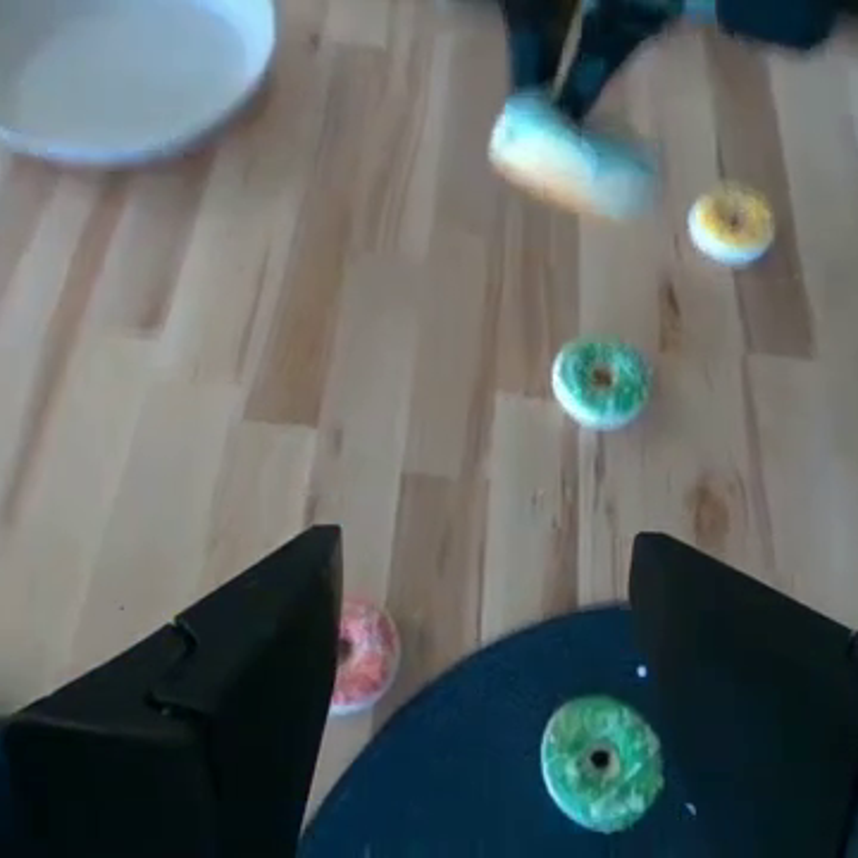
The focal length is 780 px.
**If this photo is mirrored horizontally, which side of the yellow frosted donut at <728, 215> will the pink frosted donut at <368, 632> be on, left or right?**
right

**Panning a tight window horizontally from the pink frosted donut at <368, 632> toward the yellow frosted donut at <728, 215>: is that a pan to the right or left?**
right

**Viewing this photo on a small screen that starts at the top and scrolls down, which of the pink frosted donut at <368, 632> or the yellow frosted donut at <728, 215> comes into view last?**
the pink frosted donut

